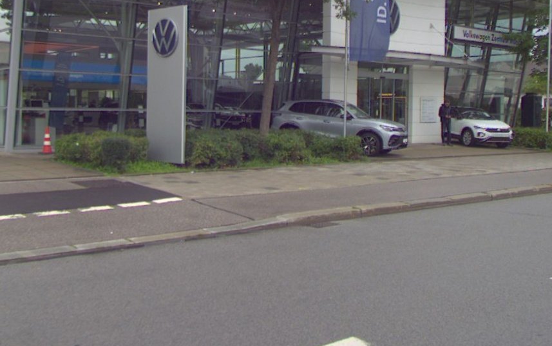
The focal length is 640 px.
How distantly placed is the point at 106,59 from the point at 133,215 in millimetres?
37771

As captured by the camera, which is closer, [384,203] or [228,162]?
[384,203]

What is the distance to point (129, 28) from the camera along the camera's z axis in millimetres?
19440

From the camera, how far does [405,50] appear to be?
23007 mm

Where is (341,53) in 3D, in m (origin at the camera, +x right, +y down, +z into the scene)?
(2.24, -4.04, 22.67)

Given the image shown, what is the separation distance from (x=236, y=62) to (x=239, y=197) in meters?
43.5

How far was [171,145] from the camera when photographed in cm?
1534

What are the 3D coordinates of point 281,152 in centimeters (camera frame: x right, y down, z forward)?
(11, -54, 1722)

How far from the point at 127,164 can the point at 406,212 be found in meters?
6.50

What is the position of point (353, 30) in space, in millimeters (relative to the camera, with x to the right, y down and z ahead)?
(2239, -4024, 18850)

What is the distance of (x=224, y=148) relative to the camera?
15.6 metres

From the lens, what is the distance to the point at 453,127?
26601mm

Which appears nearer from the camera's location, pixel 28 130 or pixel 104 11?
pixel 28 130

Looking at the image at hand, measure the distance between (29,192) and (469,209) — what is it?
7632 millimetres

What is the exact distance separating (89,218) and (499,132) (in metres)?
20.7

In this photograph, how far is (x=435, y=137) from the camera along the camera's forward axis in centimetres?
2761

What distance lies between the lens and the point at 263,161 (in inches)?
655

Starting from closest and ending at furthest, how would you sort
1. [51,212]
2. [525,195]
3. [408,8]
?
1. [51,212]
2. [525,195]
3. [408,8]

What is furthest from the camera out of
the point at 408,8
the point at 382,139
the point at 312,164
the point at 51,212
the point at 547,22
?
the point at 547,22

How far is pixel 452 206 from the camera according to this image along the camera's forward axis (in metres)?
11.9

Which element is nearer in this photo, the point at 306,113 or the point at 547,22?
the point at 306,113

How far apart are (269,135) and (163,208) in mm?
7582

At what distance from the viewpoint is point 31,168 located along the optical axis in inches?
530
